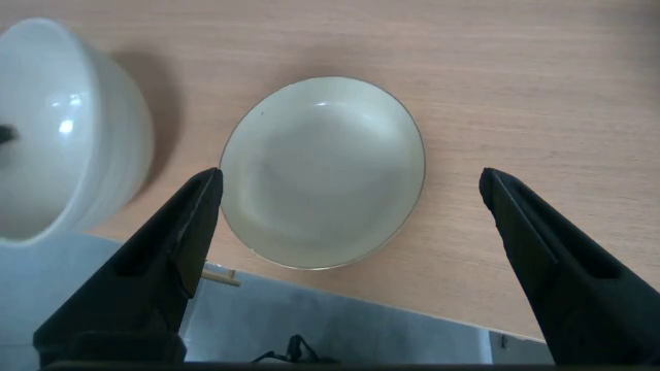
Could you estimate how far the shallow cream dish at (322, 169) is from the camera? Measure in cm.
26.5 cm
Could you estimate how far the point at (162, 33) is from the camera? Measure in cm.
36.1 cm
Could you estimate how far the deep cream bowl at (62, 123) is from the camera? Measure in cm.
30.6 cm
Could you estimate how far the point at (564, 204) is from the camera? Measure in cm.
21.8 cm
